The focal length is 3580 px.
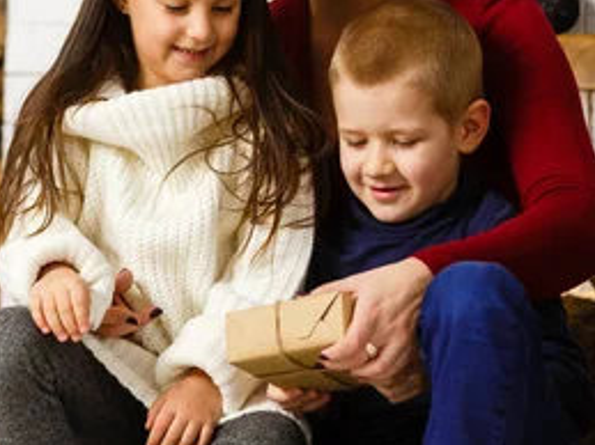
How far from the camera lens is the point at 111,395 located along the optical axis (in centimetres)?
399

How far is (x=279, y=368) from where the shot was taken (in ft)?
12.2

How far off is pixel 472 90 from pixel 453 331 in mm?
512

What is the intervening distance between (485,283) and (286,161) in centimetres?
56

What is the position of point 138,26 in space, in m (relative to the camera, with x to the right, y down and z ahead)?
(-0.18, -0.23, 4.11)

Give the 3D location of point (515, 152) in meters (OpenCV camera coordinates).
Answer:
(0.25, -0.08, 4.08)

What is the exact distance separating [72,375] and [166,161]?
0.97 feet

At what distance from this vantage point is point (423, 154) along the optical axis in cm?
388

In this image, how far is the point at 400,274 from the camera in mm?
3651

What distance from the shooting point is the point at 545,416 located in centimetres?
373

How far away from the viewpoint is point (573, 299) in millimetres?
5109

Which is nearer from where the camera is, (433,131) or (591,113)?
(433,131)

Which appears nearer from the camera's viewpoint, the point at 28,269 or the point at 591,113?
the point at 28,269

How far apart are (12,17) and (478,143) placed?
1.73m

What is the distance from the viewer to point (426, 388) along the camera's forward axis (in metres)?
3.80

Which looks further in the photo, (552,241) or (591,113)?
(591,113)

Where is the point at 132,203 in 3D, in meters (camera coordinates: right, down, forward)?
(-0.19, -0.02, 4.08)

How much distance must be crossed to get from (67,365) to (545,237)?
539mm

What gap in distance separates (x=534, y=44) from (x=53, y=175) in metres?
0.59

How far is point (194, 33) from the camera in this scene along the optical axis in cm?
403

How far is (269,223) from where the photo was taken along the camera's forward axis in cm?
401
